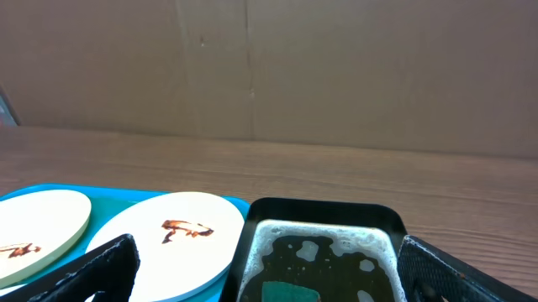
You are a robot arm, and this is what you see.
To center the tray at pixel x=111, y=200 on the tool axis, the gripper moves 0.25 m to the left and 0.19 m down.
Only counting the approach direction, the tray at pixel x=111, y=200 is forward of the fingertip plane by 0.29 m.
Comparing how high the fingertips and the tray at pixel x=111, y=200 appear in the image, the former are lower.
